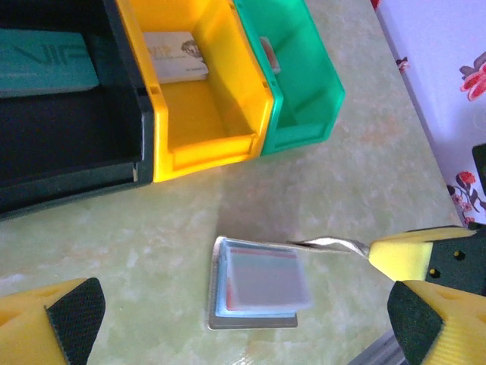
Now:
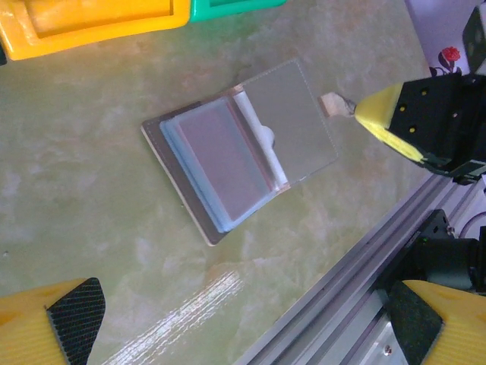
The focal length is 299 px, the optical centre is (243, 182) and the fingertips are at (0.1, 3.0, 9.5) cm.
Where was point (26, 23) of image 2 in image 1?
[170, 163]
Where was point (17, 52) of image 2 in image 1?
[158, 178]
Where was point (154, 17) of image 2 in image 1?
[238, 155]
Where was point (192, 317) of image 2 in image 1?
out of view
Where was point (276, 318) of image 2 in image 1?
out of view
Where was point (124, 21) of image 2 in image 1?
[219, 159]
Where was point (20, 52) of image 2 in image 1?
[160, 178]
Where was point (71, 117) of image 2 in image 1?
[173, 215]
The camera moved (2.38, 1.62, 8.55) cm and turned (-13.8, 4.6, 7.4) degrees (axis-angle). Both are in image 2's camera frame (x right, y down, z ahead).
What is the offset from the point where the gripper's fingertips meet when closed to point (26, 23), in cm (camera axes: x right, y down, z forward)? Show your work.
Match in image 1: (170, 163)
Lens distortion: small
Corrected for the turn = (170, 163) rotated by (13.8, -4.6, -7.4) degrees = (133, 99)
Disparity in x = 133 - 26 = 107 px
Pixels from centre = 133 - 243 = -110 px
Depth = (focal length × move right - pixels from centre × move ahead) / disparity = (299 × 2.38 - (-110) × 8.55) / 107 = (711.62 - (-940.5)) / 107 = 1652.12 / 107 = 15.4 cm
Right of the camera = (x - centre x) × depth / focal length = (26 - 243) × 15.4 / 299 = -11.2 cm
Down from the camera = (y - centre y) × depth / focal length = (23 - 182) × 15.4 / 299 = -8.2 cm
Offset = (right, down, depth) - fingertips = (-11.2, -8.2, 15.4) - (0.1, 3.0, 9.5) = (-11.3, -11.2, 5.9) cm
Would closing now pinch that exact spot? no
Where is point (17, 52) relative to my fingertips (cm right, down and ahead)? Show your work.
Match in image 1: (158, 178)
Lens distortion: small
Corrected for the turn = (158, 178) rotated by (13.8, -4.6, -7.4) degrees = (124, 117)
Disparity in x = 124 - 17 = 107 px
Pixels from centre = 124 - 243 = -119 px
Depth = (focal length × move right - pixels from centre × move ahead) / disparity = (299 × 2.38 - (-119) × 8.55) / 107 = (711.62 - (-1017.45)) / 107 = 1729.07 / 107 = 16.2 cm
Right of the camera ≈ -12.4 cm
Down from the camera ≈ -7.1 cm
Offset = (right, down, depth) - fingertips = (-12.4, -7.1, 16.2) - (0.1, 3.0, 9.5) = (-12.5, -10.1, 6.7) cm
Would closing now pinch that exact spot? no
